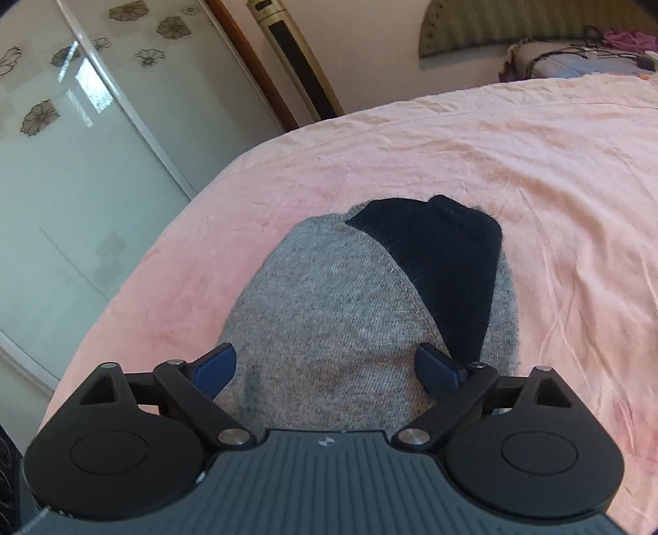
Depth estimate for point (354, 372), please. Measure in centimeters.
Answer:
It's about 13cm away.
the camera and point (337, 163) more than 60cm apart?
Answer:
no
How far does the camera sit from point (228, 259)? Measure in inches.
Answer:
15in.
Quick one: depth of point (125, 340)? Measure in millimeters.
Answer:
The depth is 364mm.
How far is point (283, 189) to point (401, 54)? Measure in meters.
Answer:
Roughly 1.06m.
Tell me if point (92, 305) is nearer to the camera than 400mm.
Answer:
no
